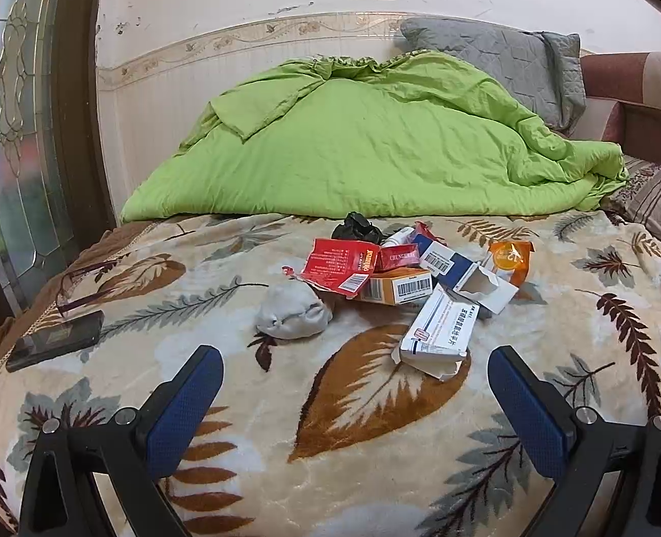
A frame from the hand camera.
distance from camera to point (168, 258) (centimetres): 44.8
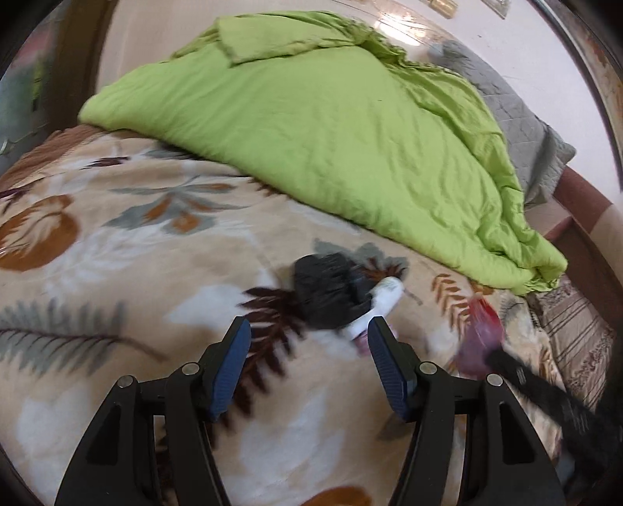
distance from camera to point (356, 360) (centimetres): 19.2
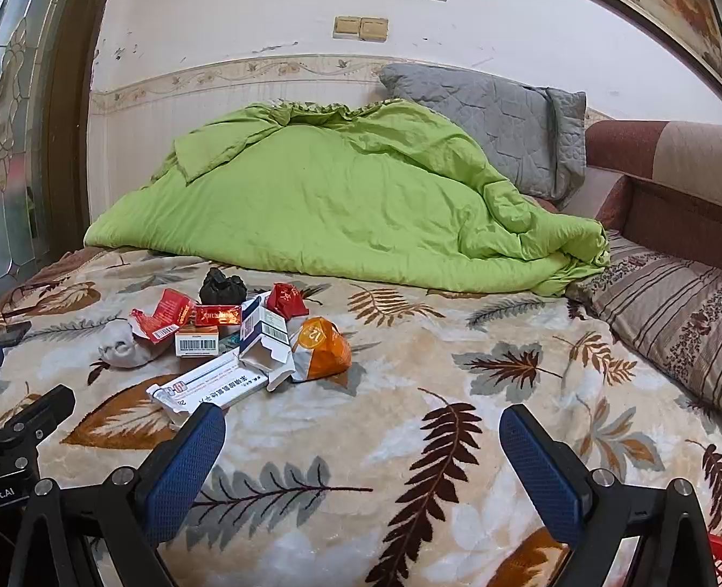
distance from camera to point (447, 126) (centimetres): 75.2
